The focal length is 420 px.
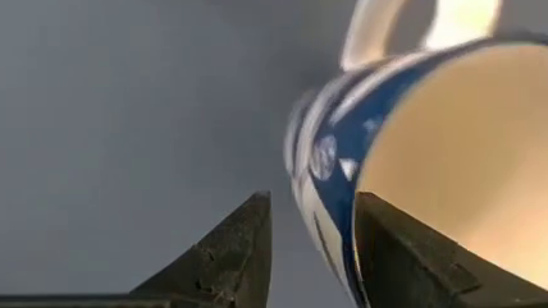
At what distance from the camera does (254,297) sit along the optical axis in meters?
0.074

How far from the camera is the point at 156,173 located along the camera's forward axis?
192mm

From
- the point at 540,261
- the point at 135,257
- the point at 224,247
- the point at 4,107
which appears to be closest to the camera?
the point at 224,247

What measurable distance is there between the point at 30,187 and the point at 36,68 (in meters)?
0.052

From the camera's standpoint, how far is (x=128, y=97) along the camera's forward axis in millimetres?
181

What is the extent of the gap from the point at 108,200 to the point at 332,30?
0.130 meters

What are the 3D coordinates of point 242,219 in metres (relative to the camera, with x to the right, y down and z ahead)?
(-0.007, 0.013, 0.087)

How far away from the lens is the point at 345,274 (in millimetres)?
98

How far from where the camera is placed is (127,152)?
0.187m

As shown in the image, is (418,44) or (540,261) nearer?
(540,261)

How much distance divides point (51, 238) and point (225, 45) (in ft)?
0.386

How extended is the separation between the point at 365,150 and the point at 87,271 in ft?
0.521

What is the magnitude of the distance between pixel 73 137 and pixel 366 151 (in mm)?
139

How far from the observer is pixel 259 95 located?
0.193 meters

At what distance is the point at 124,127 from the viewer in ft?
0.604

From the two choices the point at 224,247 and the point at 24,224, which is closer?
the point at 224,247

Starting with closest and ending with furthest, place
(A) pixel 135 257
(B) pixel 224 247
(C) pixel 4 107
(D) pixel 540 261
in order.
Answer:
1. (B) pixel 224 247
2. (D) pixel 540 261
3. (C) pixel 4 107
4. (A) pixel 135 257

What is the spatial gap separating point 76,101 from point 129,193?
0.155 ft

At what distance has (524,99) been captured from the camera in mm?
101

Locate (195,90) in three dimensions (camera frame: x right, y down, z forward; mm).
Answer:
(-36, -29, 186)

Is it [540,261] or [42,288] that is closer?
[540,261]

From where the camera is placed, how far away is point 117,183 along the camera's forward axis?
189 mm

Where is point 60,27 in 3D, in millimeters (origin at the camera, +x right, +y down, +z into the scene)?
(-88, -53, 169)
